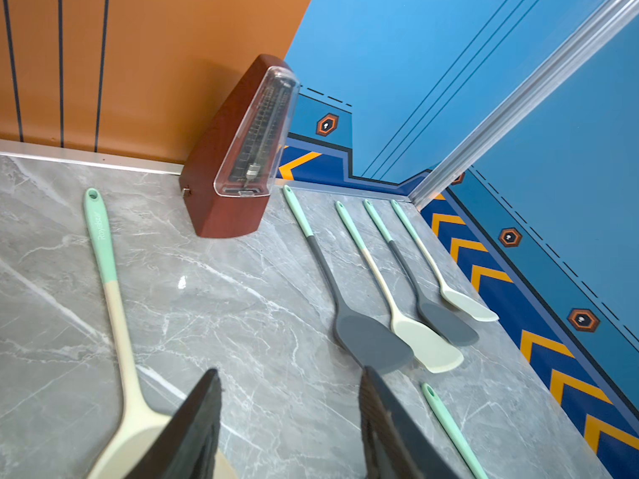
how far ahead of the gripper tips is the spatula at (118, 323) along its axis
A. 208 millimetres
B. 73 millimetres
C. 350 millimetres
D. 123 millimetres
D
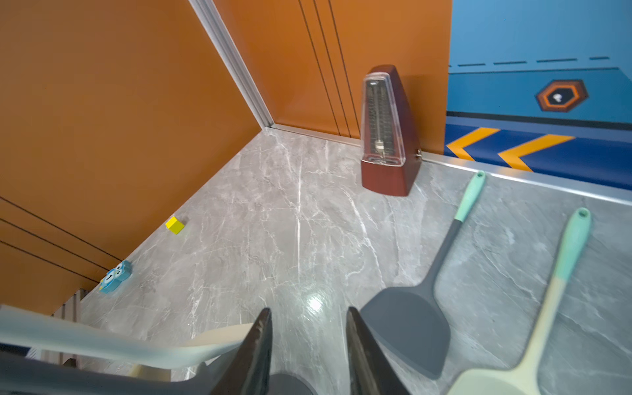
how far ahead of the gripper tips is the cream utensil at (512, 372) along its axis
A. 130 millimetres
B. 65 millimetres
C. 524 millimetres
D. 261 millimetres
B
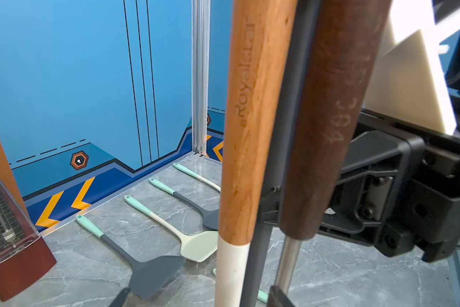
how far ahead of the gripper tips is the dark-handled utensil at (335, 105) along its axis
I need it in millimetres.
10 millimetres
